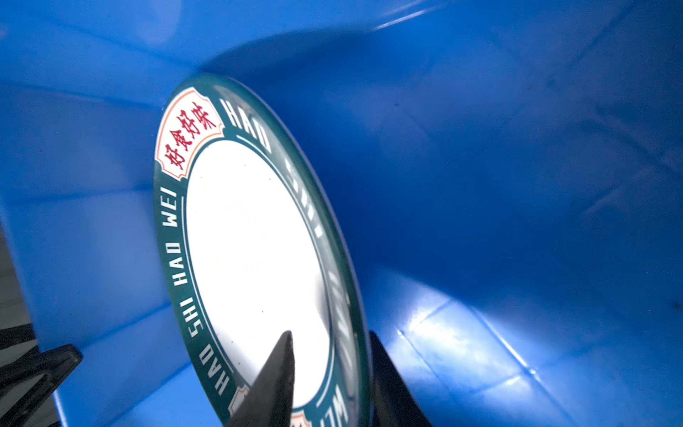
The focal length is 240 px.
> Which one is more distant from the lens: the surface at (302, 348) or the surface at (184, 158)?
surface at (184, 158)
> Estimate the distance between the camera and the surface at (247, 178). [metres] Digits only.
0.121
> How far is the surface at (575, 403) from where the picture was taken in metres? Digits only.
0.088
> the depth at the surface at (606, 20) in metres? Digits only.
0.068
